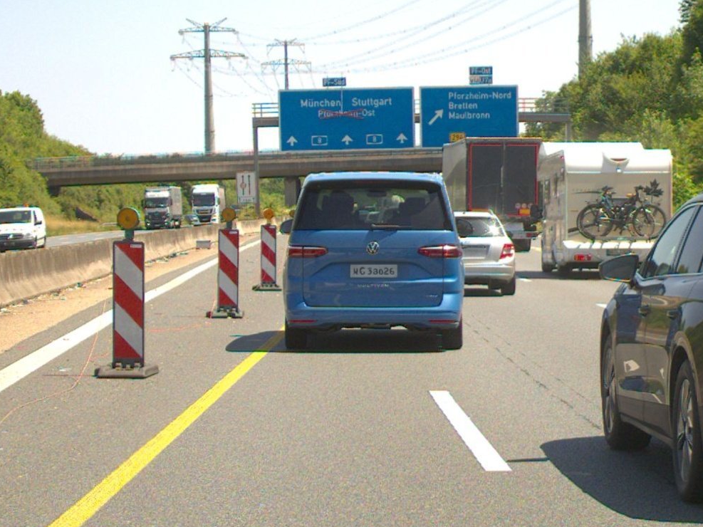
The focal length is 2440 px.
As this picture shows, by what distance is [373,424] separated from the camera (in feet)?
55.9

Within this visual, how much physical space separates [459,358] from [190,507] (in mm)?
12451

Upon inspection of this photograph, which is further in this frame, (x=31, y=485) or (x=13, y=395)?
(x=13, y=395)

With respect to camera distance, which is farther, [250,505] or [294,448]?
[294,448]

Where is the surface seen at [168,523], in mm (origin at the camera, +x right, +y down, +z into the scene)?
(-872, 1235, 11696)

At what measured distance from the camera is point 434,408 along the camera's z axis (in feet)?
60.5

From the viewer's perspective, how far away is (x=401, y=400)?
62.9 feet

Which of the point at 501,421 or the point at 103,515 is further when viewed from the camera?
the point at 501,421

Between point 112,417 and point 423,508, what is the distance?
5.60 meters

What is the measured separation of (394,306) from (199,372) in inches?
129

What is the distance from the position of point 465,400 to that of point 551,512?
6965mm

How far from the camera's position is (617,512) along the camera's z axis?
1217 cm

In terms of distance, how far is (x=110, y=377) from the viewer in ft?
70.0

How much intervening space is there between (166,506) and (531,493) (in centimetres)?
208

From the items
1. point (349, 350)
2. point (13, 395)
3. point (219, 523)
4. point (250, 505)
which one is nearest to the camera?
point (219, 523)

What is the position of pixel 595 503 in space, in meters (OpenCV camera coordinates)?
(1.25, 1.22, 12.48)

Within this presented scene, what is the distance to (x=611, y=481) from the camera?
13603 mm

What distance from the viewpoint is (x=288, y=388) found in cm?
2054

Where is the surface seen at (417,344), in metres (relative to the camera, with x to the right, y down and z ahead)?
(0.72, 0.88, 26.75)

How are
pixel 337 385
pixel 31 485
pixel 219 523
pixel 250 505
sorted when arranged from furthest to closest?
pixel 337 385
pixel 31 485
pixel 250 505
pixel 219 523

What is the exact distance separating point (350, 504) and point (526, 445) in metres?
3.46

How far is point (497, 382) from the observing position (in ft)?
69.7

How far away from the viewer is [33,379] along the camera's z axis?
21268 millimetres
